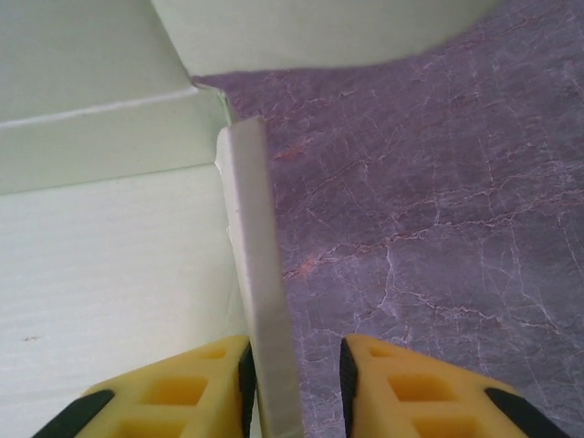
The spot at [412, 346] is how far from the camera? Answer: 20.5 cm
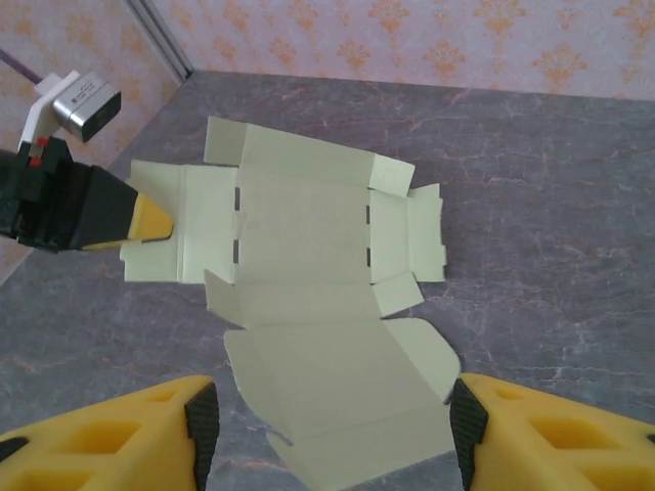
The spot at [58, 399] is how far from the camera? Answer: 46.4 cm
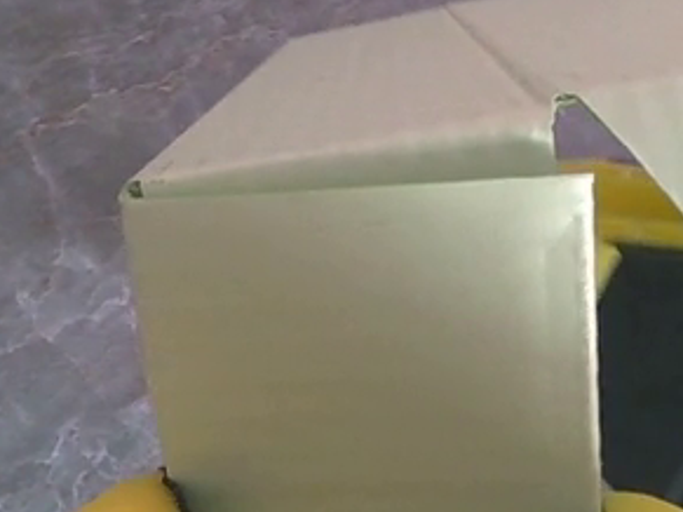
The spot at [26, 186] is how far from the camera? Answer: 29.7 cm
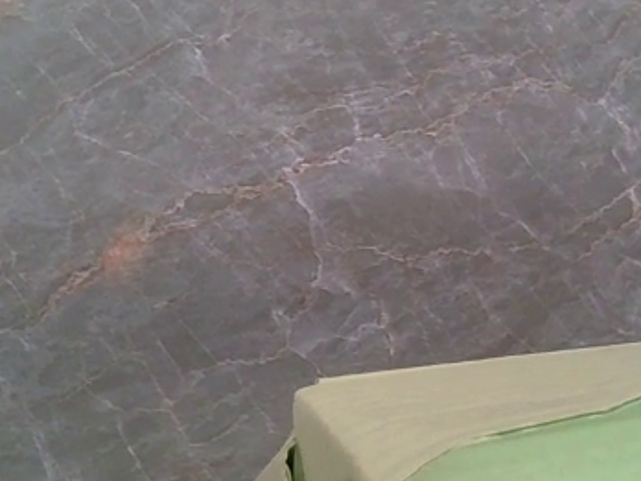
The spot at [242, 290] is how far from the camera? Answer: 23.0 cm
